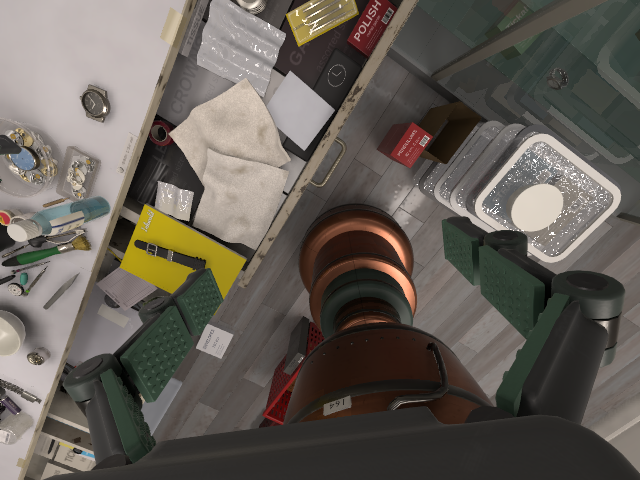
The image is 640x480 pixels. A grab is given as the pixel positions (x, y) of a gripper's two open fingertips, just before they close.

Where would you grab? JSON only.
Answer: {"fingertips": [[54, 278], [76, 295]]}

